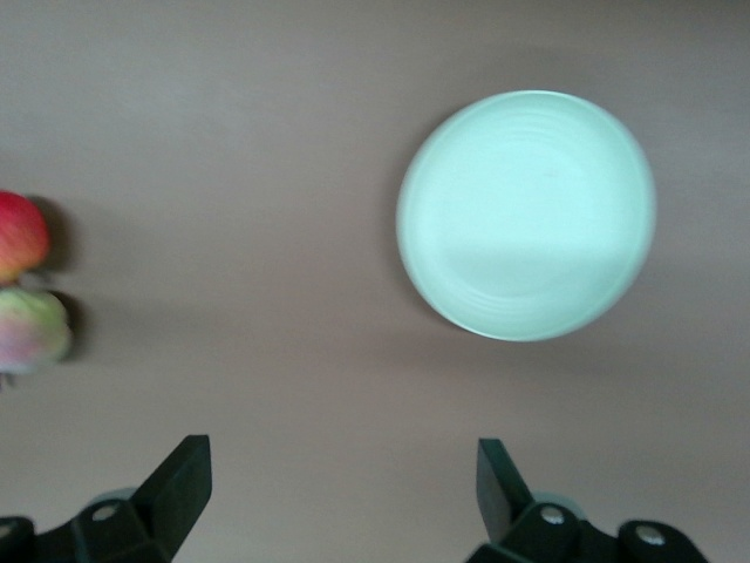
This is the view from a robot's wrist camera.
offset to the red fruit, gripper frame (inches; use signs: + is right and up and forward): (-12.0, 2.9, 9.8)
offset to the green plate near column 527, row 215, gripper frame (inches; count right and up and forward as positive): (6.1, 3.7, 10.8)
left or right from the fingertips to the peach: left
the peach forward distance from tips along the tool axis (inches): 10.2
